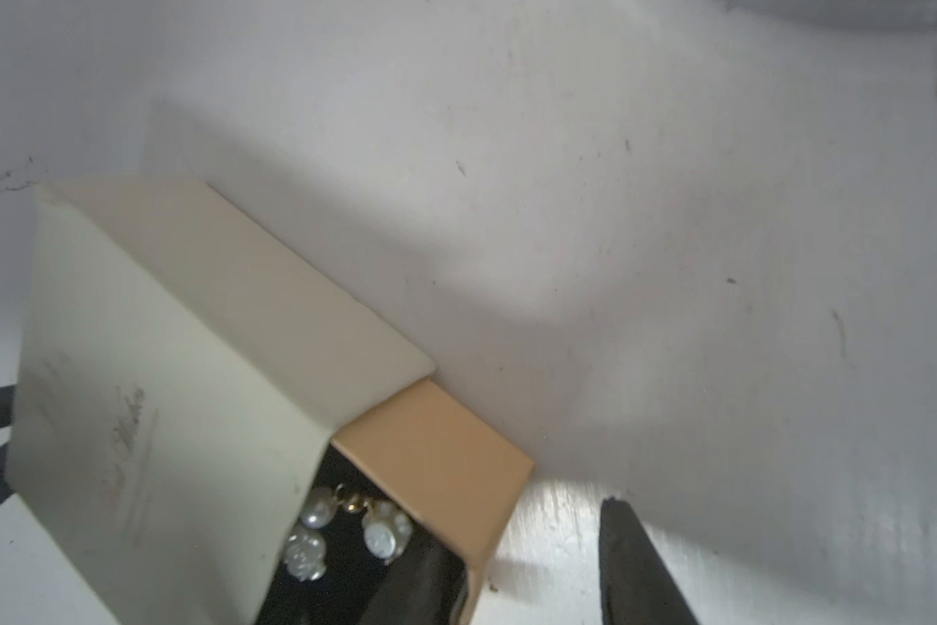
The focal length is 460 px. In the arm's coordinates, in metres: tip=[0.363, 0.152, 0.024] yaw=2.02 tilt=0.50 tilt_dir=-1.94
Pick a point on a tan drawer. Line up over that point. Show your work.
Tan drawer: pixel (436, 455)
Where the gripper would land: (504, 522)
Gap right in the picture ≈ -0.014 m
Gap up in the picture ≈ 0.012 m
Picture right, in the arm's axes = (cos(yaw), sin(yaw)) = (cos(2.02), sin(2.02)) = (-0.434, 0.901)
Picture up, in the arm's axes = (-sin(yaw), cos(yaw)) = (-0.901, -0.434)
Move = gap right × picture right + gap up × picture up = -0.014 × (-0.434, 0.901) + 0.012 × (-0.901, -0.434) = (-0.005, -0.018) m
Goal = tip + move = (0.363, 0.152) + (-0.005, -0.018) = (0.358, 0.134) m
Distance to move = √((-0.005)² + (-0.018)²) = 0.019 m
Already lined up (within 0.02 m)? 0.019 < 0.02, so yes
